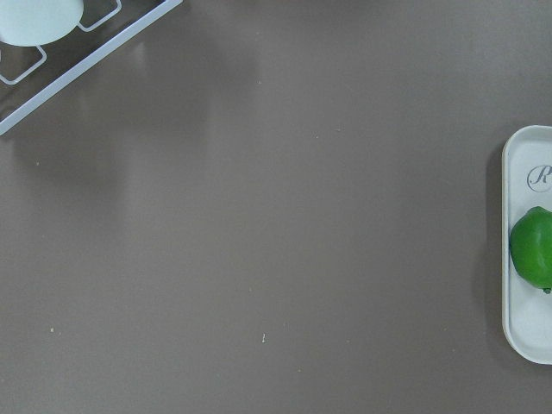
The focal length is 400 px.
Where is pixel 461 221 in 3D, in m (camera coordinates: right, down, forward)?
(0.176, 0.011, 0.380)

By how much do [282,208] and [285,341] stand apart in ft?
0.396

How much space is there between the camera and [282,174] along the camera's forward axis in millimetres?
380

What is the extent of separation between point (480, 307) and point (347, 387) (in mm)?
143

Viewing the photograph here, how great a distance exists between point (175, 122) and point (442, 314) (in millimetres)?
307

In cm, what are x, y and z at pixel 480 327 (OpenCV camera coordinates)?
(18.7, 10.8, 36.7)

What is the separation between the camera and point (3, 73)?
1.246 feet

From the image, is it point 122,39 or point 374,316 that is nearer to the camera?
point 374,316

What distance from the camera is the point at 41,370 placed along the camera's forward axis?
1.137 feet

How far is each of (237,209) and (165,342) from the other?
0.442 ft

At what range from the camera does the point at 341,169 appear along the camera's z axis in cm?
38.3

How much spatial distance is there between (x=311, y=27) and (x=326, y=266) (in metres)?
0.238

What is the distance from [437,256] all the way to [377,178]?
91mm

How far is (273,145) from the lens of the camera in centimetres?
38.3

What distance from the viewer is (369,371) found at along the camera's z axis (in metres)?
0.358

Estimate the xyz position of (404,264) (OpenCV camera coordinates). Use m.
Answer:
(0.119, 0.051, 0.372)

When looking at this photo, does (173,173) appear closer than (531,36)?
Yes

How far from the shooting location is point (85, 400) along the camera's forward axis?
13.56 inches

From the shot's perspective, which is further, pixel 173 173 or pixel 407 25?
pixel 407 25

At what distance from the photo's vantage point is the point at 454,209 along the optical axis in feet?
1.252

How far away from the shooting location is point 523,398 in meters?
0.359
